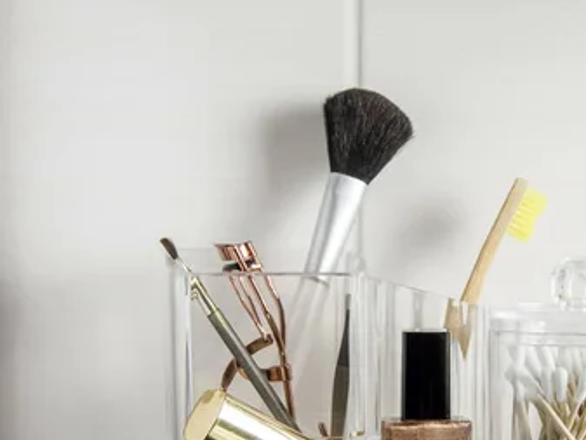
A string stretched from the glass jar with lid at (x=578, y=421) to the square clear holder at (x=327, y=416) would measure 10 cm.
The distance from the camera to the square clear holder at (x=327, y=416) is 69 cm.
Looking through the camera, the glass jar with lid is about 66 cm away.
